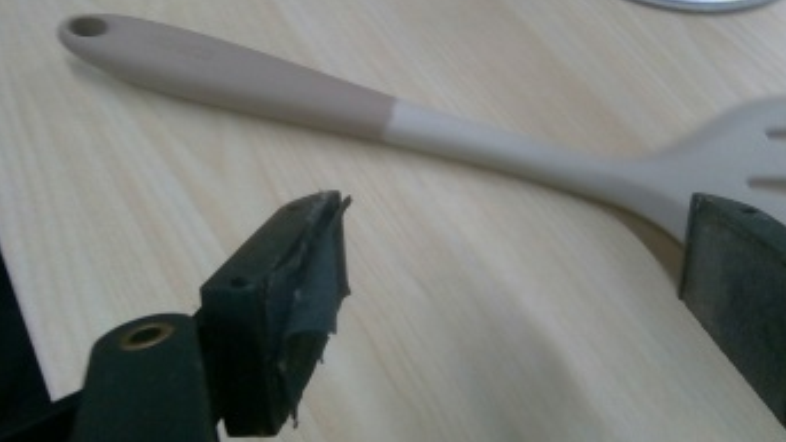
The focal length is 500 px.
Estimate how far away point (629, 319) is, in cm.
15.3
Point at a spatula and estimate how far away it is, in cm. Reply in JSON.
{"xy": [741, 159], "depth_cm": 17.3}
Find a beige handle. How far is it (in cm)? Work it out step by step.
Location: (161, 56)
Opposite edges: (59, 28), (388, 122)
Apparent size = sqrt((388 - 59)**2 + (122 - 28)**2) = 342 px
Actual size ~ 11.5 cm
Depth = focal length * actual size / apparent size = 500 * 11.5 / 342 = 16.8 cm
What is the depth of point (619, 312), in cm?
15.4
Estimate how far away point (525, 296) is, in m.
0.154
